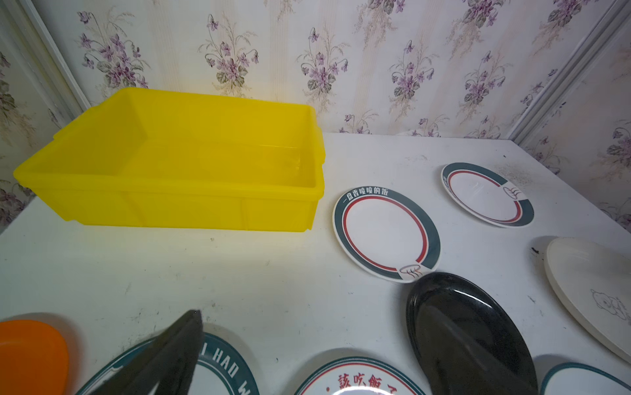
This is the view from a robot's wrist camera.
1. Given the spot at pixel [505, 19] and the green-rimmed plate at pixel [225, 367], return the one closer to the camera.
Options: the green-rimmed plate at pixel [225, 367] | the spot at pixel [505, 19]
the green-rimmed plate at pixel [225, 367]
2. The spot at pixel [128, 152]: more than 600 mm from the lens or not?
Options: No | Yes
No
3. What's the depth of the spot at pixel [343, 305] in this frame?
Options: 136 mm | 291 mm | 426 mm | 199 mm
291 mm
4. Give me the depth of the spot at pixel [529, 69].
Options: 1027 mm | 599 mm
599 mm
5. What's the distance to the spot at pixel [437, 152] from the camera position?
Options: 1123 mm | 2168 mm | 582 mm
582 mm
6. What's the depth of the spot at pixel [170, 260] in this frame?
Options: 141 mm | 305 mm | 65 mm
305 mm
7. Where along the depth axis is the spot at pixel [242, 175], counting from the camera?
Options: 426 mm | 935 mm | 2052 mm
426 mm
